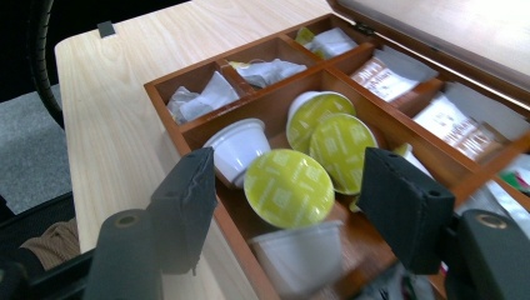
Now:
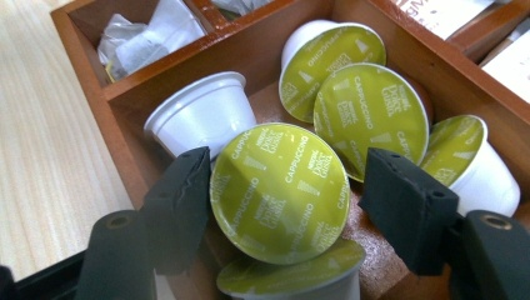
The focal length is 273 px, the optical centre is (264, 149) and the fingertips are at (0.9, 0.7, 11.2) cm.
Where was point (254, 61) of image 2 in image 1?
[270, 115]
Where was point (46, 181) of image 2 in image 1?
[116, 194]
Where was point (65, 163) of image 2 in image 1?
[131, 183]
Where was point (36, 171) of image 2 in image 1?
[109, 189]
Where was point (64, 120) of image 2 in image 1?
[131, 156]
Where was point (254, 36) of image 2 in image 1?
[271, 99]
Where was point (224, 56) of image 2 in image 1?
[251, 111]
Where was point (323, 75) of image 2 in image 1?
[314, 123]
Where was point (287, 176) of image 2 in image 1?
[292, 178]
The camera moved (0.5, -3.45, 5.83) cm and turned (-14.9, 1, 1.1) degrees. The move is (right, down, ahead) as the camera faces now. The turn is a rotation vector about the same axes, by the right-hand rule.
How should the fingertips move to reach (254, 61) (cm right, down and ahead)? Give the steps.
In image 1: (270, 115)
Lens distortion: small
Corrected for the turn = (270, 115) rotated by (14.9, -1, -1.1) degrees = (264, 39)
Parallax in y = 39 - 61 = -22 px
Pixels from centre = 39 - 149 = -110 px
Depth = (focal length × move down - pixels from centre × move ahead) / parallax = (273 × (-3.45) - (-110) × 5.83) / (-22) = (-941.85 - (-641.3)) / (-22) = -300.55 / (-22) = 13.7 cm
Right of the camera = (x - centre x) × depth / focal length = (254 - 264) × 13.7 / 273 = -0.5 cm
Down from the camera = (y - centre y) × depth / focal length = (61 - 149) × 13.7 / 273 = -4.4 cm
From the fingertips = (right, down, depth) - fingertips = (-0.5, -4.4, 13.7) - (0.9, 0.7, 11.2) = (-1.4, -5.1, 2.5) cm
Between the fingers? no
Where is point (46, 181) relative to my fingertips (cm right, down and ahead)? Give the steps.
In image 1: (116, 194)
Lens distortion: small
Corrected for the turn = (116, 194) rotated by (14.9, -1, -1.1) degrees = (112, 125)
Parallax in x = 112 - 46 = 66 px
Pixels from centre = 112 - 264 = -152 px
Depth = (focal length × move right - pixels from centre × move ahead) / parallax = (273 × 0.5 - (-152) × 5.83) / 66 = (136.5 - (-886.16)) / 66 = 1022.66 / 66 = 15.5 cm
Right of the camera = (x - centre x) × depth / focal length = (46 - 264) × 15.5 / 273 = -12.4 cm
Down from the camera = (y - centre y) × depth / focal length = (181 - 149) × 15.5 / 273 = 1.8 cm
From the fingertips = (right, down, depth) - fingertips = (-12.4, 1.8, 15.5) - (0.9, 0.7, 11.2) = (-13.3, 1.1, 4.3) cm
Between the fingers? no
